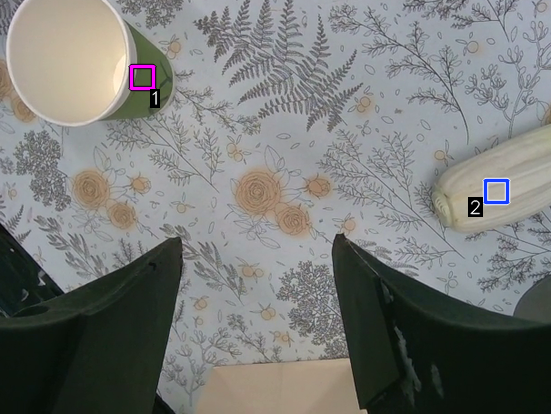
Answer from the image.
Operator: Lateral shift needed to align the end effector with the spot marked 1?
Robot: For the spot marked 1: 83 mm to the left.
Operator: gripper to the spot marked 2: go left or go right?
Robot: For the spot marked 2, it's right.
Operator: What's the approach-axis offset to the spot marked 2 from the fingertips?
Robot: Approx. 93 mm.
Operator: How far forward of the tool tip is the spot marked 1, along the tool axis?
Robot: Looks like 145 mm.
